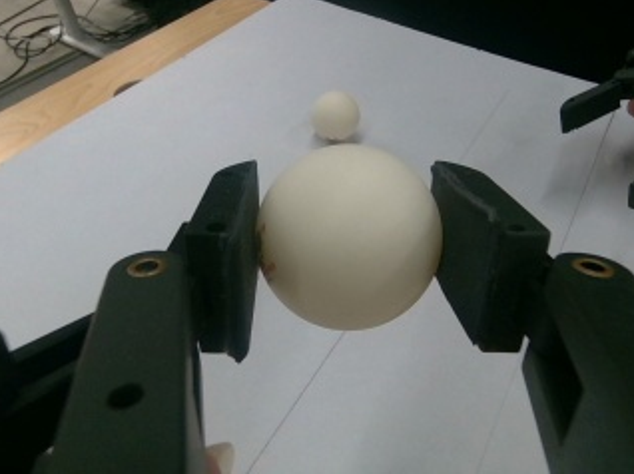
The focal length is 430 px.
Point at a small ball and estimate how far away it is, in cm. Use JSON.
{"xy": [335, 112], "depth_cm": 33.7}
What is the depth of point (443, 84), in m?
0.429
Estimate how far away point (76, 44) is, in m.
1.789
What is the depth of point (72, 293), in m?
0.262
